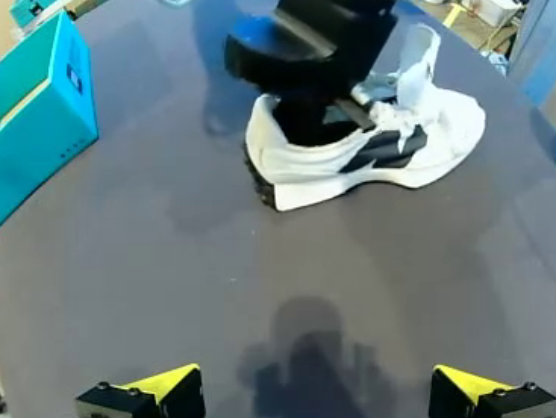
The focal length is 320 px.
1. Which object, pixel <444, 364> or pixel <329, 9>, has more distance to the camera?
pixel <444, 364>
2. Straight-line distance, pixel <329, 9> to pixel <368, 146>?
about 149 mm
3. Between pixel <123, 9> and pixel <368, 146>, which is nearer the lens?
pixel <368, 146>
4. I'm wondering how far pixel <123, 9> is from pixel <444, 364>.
about 1010 mm
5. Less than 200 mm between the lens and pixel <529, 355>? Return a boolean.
false
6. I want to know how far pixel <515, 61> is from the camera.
about 651 mm
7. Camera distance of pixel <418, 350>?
about 272 mm
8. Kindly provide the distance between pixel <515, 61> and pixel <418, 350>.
about 863 mm
